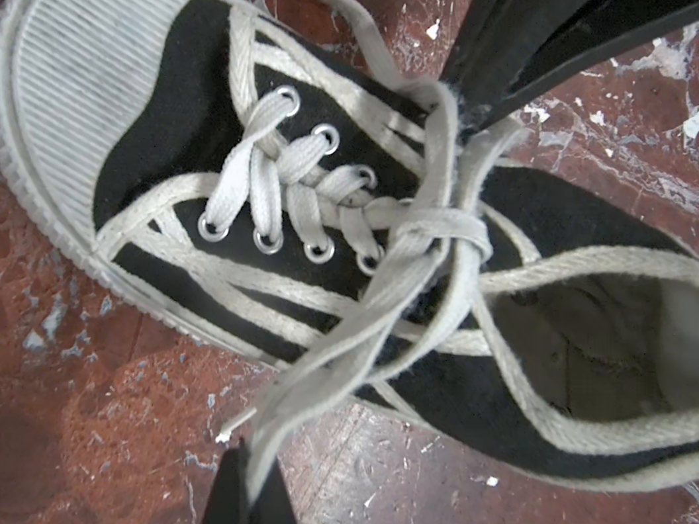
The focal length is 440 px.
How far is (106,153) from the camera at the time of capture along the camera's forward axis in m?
0.108

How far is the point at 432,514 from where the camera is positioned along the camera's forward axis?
19.8cm

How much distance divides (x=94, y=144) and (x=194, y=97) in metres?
0.031

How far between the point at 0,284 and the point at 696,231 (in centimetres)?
30.1

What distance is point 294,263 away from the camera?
12.5 centimetres

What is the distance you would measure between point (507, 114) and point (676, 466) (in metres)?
0.096

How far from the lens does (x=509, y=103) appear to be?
0.136 meters

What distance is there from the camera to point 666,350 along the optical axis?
16.5 centimetres

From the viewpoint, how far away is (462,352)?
0.122 meters

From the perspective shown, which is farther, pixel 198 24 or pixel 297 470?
pixel 297 470

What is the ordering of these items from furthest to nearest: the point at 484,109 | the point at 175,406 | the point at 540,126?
the point at 540,126 > the point at 175,406 > the point at 484,109

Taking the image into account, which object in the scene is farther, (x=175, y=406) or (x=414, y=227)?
(x=175, y=406)

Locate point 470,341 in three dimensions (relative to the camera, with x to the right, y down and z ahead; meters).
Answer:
(0.028, 0.018, 0.123)

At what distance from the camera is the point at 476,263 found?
0.113 m

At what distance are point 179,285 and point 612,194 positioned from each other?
0.201 meters

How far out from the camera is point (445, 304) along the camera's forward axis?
112mm

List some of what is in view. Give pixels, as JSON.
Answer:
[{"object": "flat white woven laces", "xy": [441, 230]}]

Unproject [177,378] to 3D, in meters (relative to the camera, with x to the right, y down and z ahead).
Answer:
(-0.062, 0.039, 0.154)
